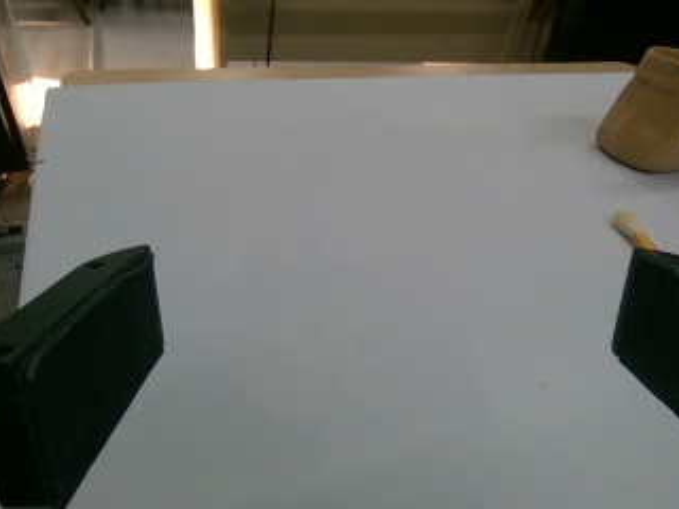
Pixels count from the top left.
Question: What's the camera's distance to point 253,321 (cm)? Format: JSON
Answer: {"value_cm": 19.3}

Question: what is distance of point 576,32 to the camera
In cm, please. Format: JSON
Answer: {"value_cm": 152.5}

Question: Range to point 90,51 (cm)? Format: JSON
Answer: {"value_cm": 244.4}

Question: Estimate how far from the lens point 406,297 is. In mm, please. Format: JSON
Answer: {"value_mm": 215}

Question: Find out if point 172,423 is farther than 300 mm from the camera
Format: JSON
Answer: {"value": false}

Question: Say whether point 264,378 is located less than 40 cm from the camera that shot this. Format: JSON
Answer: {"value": true}

